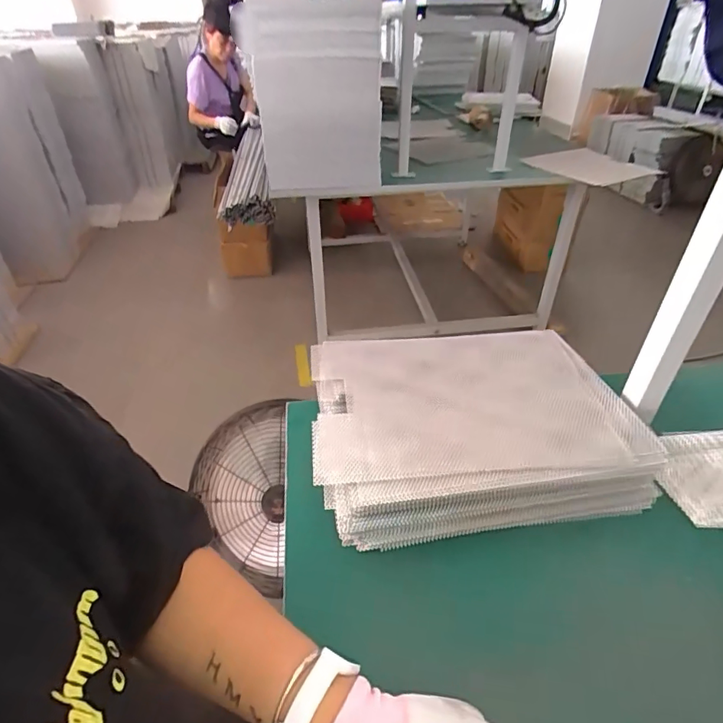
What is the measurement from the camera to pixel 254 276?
250.7 centimetres

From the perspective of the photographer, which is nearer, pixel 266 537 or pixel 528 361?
pixel 528 361

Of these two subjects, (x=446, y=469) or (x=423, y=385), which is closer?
(x=446, y=469)

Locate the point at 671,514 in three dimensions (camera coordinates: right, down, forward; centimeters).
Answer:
(32.8, 16.2, 48.9)

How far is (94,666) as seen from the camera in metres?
0.24

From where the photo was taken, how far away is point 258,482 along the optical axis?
3.459 feet

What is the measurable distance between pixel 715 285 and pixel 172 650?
0.57m

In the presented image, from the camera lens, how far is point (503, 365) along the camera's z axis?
62.2cm

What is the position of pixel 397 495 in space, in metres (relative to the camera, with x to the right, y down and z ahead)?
(0.036, 0.134, 0.461)

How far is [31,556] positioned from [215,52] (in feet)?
9.24

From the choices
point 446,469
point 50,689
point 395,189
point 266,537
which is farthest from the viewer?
point 395,189

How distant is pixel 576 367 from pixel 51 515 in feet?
1.90

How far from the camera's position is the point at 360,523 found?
468 millimetres

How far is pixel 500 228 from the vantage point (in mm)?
2250

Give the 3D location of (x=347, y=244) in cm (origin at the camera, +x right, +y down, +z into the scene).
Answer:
(-7.4, -62.9, 247.8)

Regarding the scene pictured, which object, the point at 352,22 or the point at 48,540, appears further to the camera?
the point at 352,22

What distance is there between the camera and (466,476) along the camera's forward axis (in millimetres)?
472

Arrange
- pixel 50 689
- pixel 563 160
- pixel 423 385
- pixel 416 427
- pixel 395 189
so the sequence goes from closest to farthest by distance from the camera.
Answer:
pixel 50 689, pixel 416 427, pixel 423 385, pixel 395 189, pixel 563 160

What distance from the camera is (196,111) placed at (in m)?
2.42

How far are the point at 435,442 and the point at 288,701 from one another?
0.909 ft

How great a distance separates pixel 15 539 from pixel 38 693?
0.07 m

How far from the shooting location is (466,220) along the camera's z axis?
108.47 inches

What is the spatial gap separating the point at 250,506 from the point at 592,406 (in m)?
0.78
